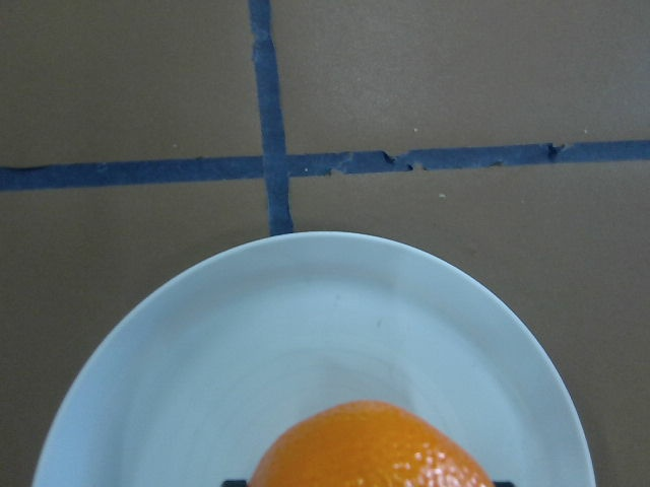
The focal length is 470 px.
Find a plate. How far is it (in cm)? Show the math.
Location: (287, 327)
Opposite edges: (89, 359), (548, 359)
Apparent span = 548 - 89 = 459 px
Physical span ≈ 16.4 cm
Depth = focal length × physical span / apparent span = 470 × 16.4 / 459 = 16.8 cm
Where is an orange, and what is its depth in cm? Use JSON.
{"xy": [362, 443], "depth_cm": 13.6}
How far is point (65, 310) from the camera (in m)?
0.174
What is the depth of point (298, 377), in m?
0.178
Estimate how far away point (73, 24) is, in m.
0.196
